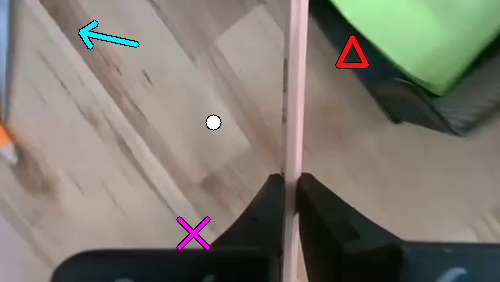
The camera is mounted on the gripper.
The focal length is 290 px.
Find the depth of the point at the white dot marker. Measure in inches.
5.6

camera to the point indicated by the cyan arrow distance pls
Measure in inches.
5.5

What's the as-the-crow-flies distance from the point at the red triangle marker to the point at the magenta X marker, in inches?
4.6

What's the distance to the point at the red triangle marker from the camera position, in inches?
4.5

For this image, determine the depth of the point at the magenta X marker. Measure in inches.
6.0

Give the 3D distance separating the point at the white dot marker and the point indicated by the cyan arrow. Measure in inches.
3.0

